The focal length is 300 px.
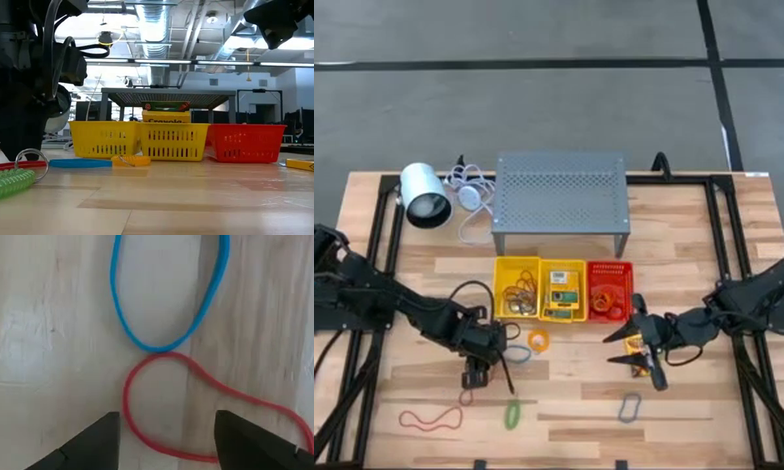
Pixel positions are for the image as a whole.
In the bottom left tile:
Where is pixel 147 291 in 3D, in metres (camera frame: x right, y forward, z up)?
(-0.004, 0.111, 0.022)

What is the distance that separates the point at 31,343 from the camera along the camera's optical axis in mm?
105

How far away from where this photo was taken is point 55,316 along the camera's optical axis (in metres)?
0.11

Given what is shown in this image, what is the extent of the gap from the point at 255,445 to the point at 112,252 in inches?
3.11

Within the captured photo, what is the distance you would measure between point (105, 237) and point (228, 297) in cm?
5.1

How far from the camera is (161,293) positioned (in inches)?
4.39

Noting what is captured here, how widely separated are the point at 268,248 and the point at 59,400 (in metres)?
0.10

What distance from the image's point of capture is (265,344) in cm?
11.8

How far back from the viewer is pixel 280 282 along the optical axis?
119 millimetres

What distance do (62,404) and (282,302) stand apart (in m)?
0.09

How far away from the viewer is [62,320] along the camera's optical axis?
106 millimetres

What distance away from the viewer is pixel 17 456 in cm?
10.4

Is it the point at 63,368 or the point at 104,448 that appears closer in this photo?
the point at 104,448

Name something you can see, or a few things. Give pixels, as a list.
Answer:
- red rubber band [210, 420]

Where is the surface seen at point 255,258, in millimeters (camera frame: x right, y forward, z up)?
(38, 117, 36)

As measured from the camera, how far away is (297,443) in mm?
121

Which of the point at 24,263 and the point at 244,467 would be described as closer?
the point at 244,467
